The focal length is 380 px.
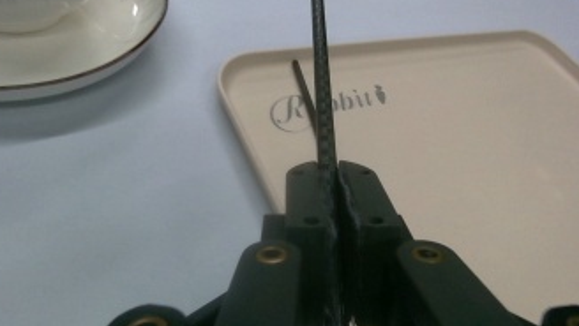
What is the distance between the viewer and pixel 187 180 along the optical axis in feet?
0.695

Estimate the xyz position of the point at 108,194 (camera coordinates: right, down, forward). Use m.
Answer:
(-0.092, 0.016, 0.195)

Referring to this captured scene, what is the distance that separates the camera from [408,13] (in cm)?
38.8

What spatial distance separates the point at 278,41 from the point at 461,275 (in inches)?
10.79

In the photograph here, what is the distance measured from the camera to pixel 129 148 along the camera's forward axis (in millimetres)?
214

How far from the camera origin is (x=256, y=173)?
0.724ft

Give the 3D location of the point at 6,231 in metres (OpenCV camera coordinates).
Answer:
(-0.128, 0.031, 0.172)

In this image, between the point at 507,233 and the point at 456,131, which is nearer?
the point at 507,233

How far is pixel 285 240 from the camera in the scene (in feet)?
0.239

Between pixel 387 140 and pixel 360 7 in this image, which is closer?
pixel 387 140

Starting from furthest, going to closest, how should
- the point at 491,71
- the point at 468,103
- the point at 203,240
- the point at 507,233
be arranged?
the point at 491,71 > the point at 468,103 > the point at 507,233 > the point at 203,240

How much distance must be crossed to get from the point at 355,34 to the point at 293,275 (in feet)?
1.031

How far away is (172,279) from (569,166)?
0.312 meters

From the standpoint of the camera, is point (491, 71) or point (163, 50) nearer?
point (163, 50)

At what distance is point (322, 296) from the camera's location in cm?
7.2

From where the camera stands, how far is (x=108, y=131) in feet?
0.712

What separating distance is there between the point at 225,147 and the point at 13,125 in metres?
0.113

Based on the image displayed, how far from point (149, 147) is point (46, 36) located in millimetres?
102

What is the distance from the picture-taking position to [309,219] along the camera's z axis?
7.6 centimetres

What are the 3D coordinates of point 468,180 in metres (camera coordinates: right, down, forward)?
(0.125, 0.012, 0.265)

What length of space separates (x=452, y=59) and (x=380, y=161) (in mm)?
164

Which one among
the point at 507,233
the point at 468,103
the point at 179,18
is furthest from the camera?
the point at 468,103

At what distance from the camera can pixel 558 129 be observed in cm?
33.2
